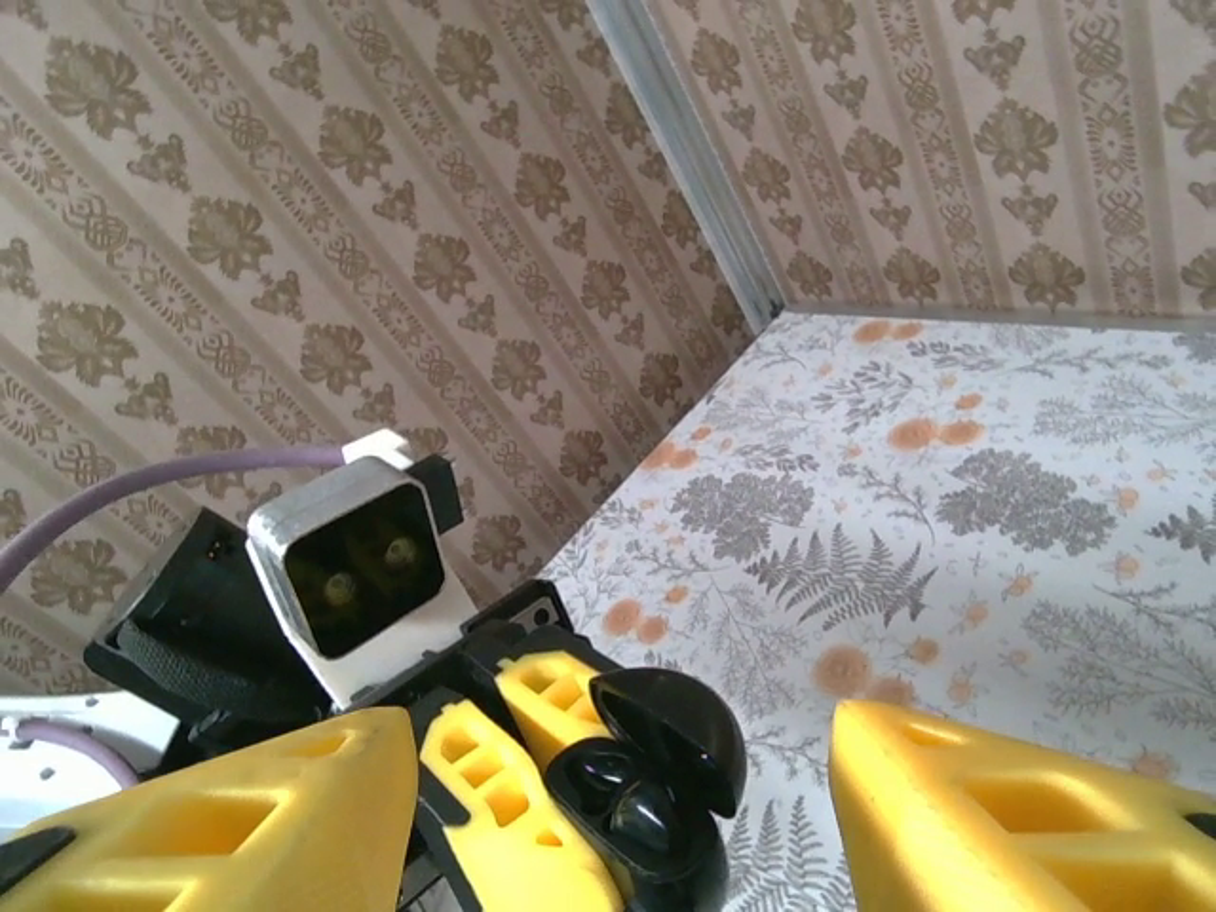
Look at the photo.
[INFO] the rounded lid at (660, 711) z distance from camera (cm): 15.7
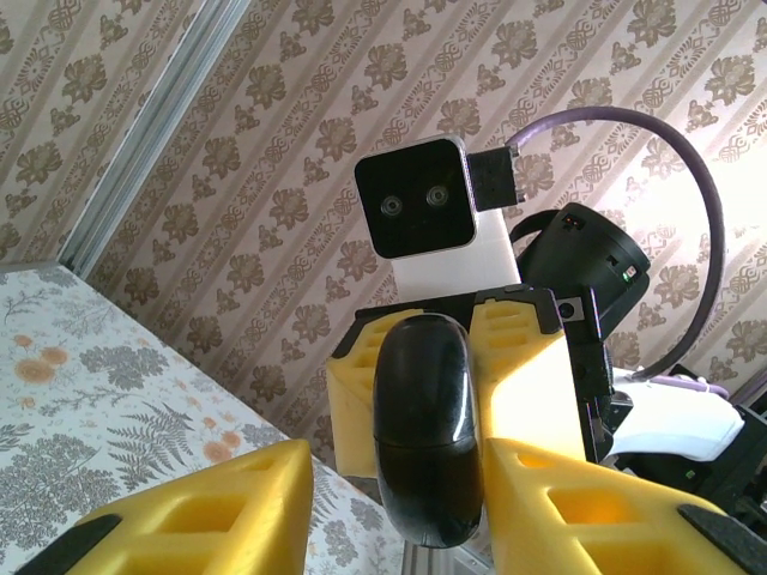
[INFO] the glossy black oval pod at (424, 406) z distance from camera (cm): 8.8
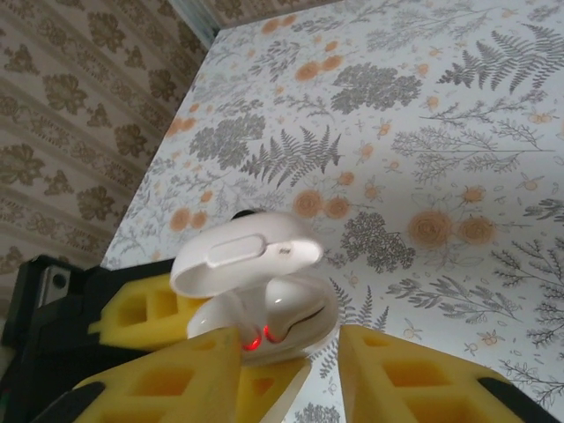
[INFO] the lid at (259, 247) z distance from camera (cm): 9.1
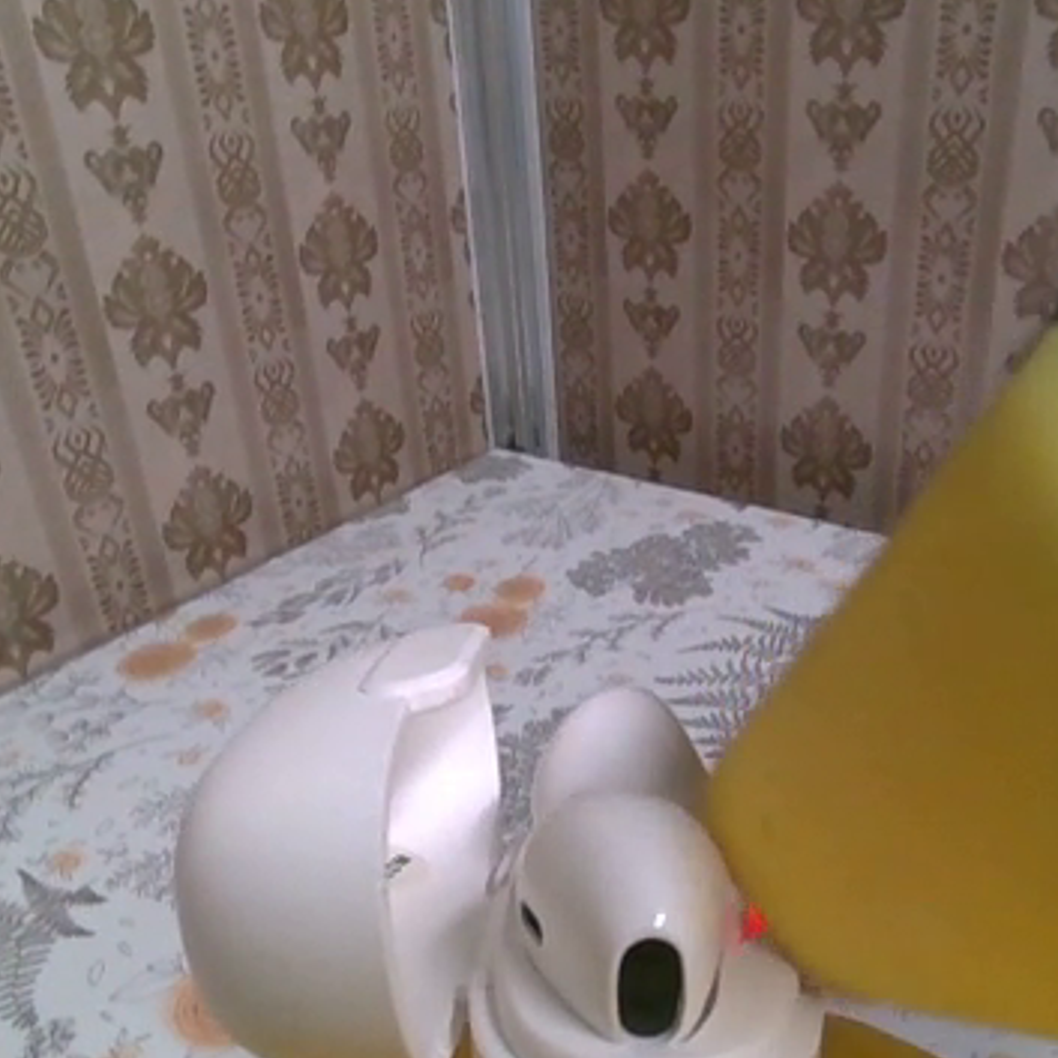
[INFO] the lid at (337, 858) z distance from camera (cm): 5.8
